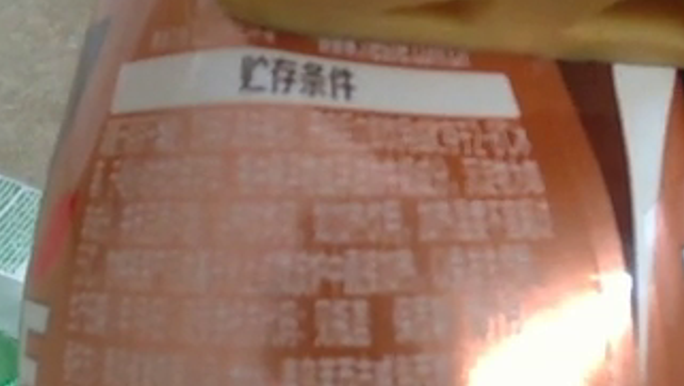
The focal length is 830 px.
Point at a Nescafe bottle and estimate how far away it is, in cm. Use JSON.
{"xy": [376, 357], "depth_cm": 5.1}
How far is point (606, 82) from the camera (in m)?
0.060
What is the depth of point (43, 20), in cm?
54.8
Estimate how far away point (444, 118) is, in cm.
5.6
